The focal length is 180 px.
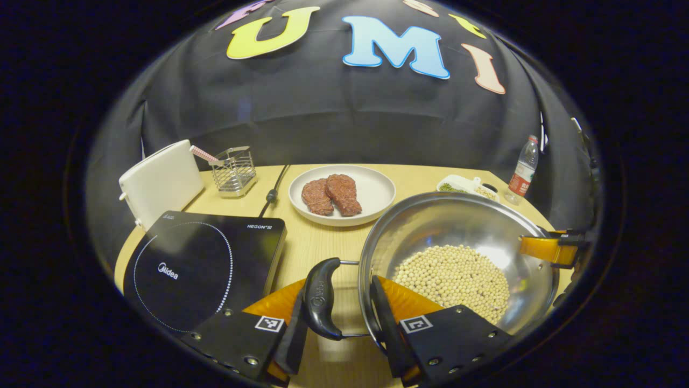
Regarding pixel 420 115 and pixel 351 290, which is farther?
pixel 420 115

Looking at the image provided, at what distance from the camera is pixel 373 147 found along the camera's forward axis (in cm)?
53.3

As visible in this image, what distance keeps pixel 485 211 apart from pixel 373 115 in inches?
16.86

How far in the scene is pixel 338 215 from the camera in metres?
0.30

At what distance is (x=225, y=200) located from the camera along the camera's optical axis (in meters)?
0.36

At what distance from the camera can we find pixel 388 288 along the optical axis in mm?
113

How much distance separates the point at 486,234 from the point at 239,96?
0.73m

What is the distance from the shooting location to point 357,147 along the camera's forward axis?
533 millimetres

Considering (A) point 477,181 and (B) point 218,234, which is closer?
(B) point 218,234

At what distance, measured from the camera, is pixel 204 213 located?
30.9 cm

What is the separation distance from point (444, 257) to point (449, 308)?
161 mm

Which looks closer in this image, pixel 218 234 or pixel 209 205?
pixel 218 234

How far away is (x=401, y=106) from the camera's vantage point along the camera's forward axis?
44.8 centimetres

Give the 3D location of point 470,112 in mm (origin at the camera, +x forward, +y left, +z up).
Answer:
(432, -463, 358)

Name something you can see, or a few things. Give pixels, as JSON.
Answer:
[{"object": "cooktop", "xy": [198, 264]}]

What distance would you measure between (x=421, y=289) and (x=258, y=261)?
19.2 cm

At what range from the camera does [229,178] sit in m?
0.36

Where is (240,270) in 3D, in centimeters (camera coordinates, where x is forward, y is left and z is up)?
(14.4, 11.1, -8.8)
